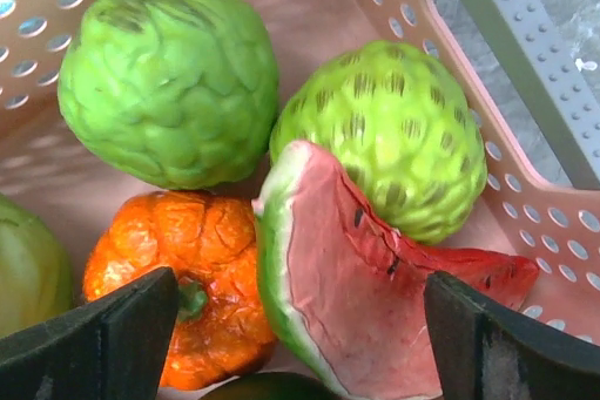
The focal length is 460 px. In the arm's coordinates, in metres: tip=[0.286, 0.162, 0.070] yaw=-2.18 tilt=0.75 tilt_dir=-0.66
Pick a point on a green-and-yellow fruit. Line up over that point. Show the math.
Green-and-yellow fruit: pixel (382, 104)
Spot straight below the gripper: (309, 276)
Gap right in the image ≈ 0.020 m
Gap up in the image ≈ 0.054 m
Image right, in the arm's axes = (cos(yaw), sin(yaw)) = (cos(-2.18), sin(-2.18)) = (-0.572, -0.820)
Image up, in the arm's axes = (-sin(yaw), cos(yaw)) = (0.820, -0.572)
Move = gap right × image right + gap up × image up = 0.020 × (-0.572, -0.820) + 0.054 × (0.820, -0.572) = (0.033, -0.047) m
New position = tip + move = (0.286, 0.162) + (0.033, -0.047) = (0.319, 0.115) m
Length of the move = √(0.033² + (-0.047)²) = 0.057 m
Lined up to begin with (within 0.02 m)? 0.057 ≥ 0.02, so no
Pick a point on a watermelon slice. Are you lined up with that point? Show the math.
Watermelon slice: pixel (342, 277)
Spot straight below the gripper: (309, 276)
Gap right in the image ≈ 0.008 m
Gap up in the image ≈ 0.007 m
Image right, in the arm's axes = (cos(yaw), sin(yaw)) = (cos(-2.18), sin(-2.18)) = (-0.572, -0.820)
Image up, in the arm's axes = (-sin(yaw), cos(yaw)) = (0.820, -0.572)
Move = gap right × image right + gap up × image up = 0.008 × (-0.572, -0.820) + 0.007 × (0.820, -0.572) = (0.001, -0.011) m
New position = tip + move = (0.286, 0.162) + (0.001, -0.011) = (0.287, 0.151) m
Length of the move = √(0.001² + (-0.011)²) = 0.011 m
Lined up (within 0.02 m)? 0.011 < 0.02, so yes
